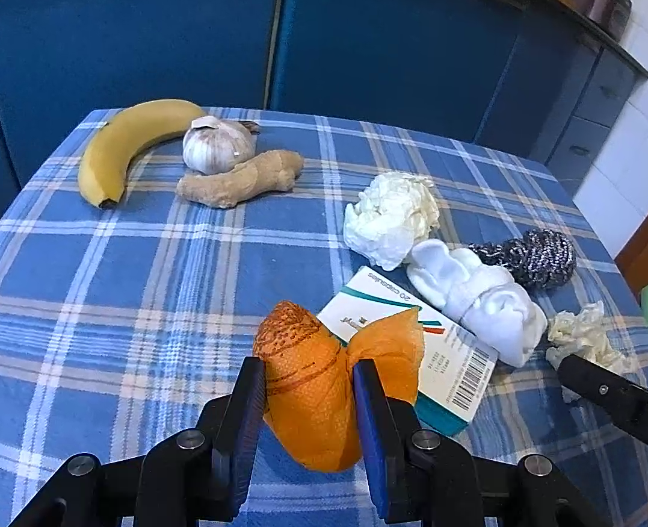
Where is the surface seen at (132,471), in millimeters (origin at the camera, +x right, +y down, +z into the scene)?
(-45, 48, 68)

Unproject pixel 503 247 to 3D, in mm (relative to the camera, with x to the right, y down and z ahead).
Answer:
(128, -12, 242)

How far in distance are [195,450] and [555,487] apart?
0.080 metres

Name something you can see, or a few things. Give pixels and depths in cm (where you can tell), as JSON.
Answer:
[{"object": "crumpled orange mesh net", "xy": [320, 391]}, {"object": "blue plaid tabletop", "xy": [110, 318], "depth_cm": 17.0}]

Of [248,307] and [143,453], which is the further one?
[248,307]

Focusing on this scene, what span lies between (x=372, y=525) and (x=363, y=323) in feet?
0.308

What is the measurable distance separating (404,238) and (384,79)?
0.441 metres

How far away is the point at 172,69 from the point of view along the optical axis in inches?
15.53

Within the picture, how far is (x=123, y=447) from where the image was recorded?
12.8 cm

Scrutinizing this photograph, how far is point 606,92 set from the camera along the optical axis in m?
0.800

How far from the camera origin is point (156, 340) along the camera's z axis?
16.8 cm

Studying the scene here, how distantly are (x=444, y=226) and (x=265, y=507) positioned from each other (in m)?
0.224

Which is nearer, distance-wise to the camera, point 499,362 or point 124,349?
point 124,349

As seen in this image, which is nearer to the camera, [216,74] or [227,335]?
[227,335]

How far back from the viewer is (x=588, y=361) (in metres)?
0.157

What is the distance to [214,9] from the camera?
359 mm

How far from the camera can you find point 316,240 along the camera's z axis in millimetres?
236

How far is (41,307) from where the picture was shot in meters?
0.162
